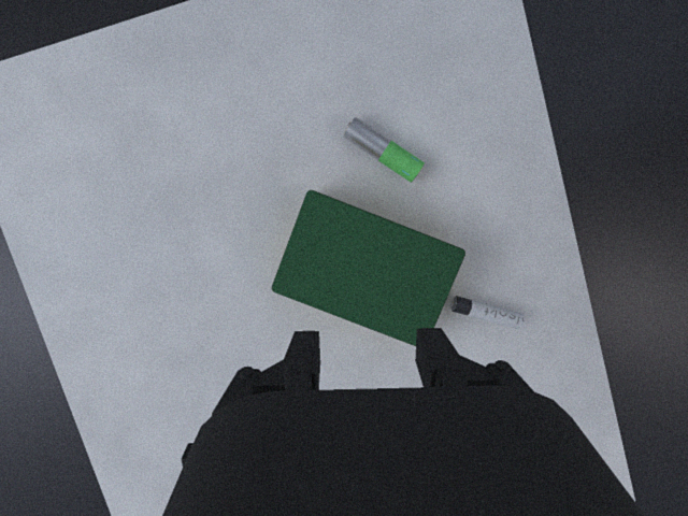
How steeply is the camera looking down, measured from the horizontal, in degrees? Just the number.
83
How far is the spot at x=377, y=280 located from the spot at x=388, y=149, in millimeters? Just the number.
77
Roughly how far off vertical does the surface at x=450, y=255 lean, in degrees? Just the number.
90
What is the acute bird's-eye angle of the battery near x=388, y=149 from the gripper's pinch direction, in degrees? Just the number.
34
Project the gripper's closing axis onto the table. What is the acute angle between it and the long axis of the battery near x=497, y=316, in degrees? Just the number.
16
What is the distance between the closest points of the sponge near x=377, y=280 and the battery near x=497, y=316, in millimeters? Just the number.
11
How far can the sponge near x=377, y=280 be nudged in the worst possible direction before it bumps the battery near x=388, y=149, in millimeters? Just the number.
26
